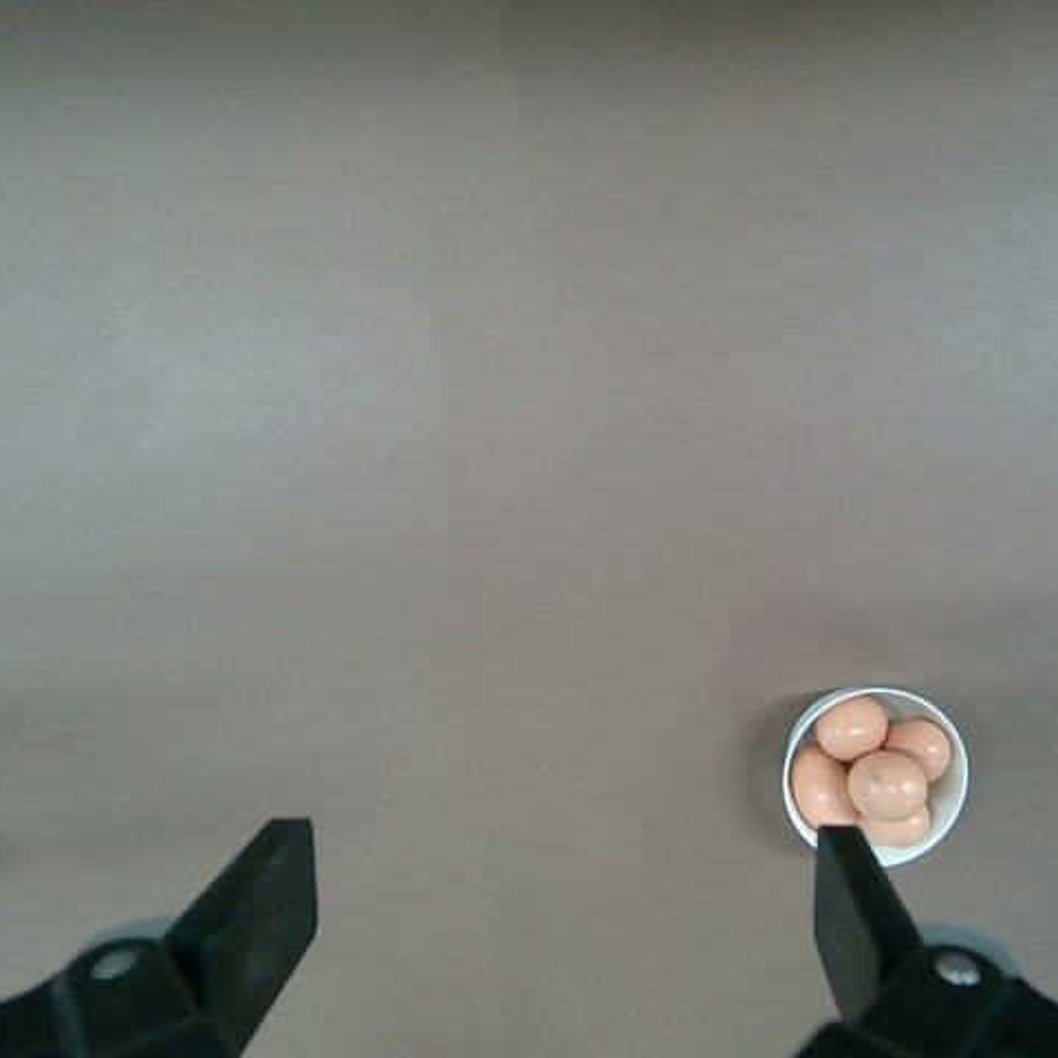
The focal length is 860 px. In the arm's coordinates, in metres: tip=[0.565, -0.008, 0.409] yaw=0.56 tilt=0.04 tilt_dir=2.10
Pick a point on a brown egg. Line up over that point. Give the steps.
Brown egg: at (920, 739)
Going straight down, the gripper lands at: (606, 578)
Offset right in the image ≈ 0.200 m
Offset up in the image ≈ -0.102 m
Image right, in the arm's axes = (cos(yaw), sin(yaw)) = (cos(0.56), sin(0.56)) = (0.847, 0.531)
Image up, in the arm's axes = (-sin(yaw), cos(yaw)) = (-0.531, 0.847)
Move = offset right × image right + offset up × image up = 0.200 × (0.847, 0.531) + (-0.102) × (-0.531, 0.847) = (0.224, 0.020) m
New position = tip + move = (0.565, -0.008) + (0.224, 0.020) = (0.789, 0.012) m
Length of the move = √(0.224² + 0.020²) = 0.225 m
Lined up to begin with (within 0.02 m)? 0.225 ≥ 0.02, so no
